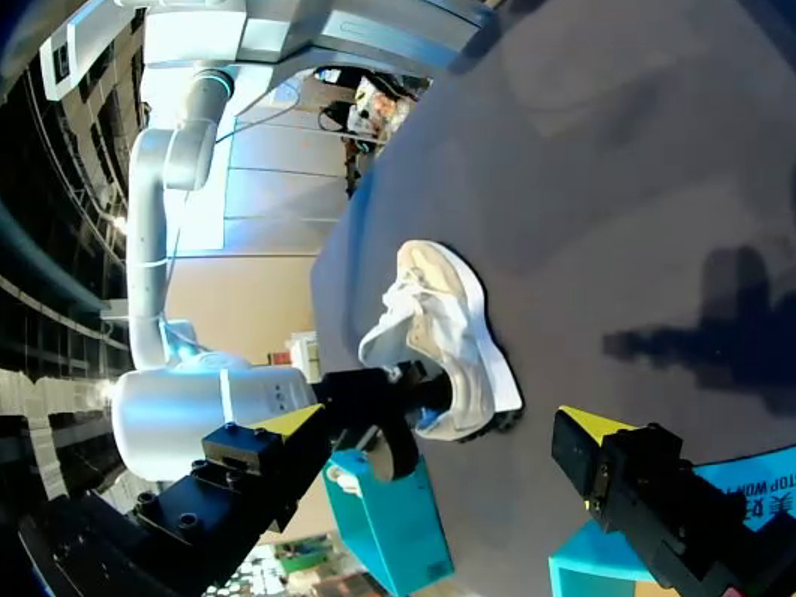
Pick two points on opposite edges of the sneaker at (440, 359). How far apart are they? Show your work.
Actual size: about 21.6 cm
Edge pixels: (396, 278), (479, 429)
Apparent size = sqrt((479 - 396)^2 + (429 - 278)^2) = 172 px
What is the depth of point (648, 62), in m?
0.201
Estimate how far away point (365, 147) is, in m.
2.586
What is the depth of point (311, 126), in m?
2.577
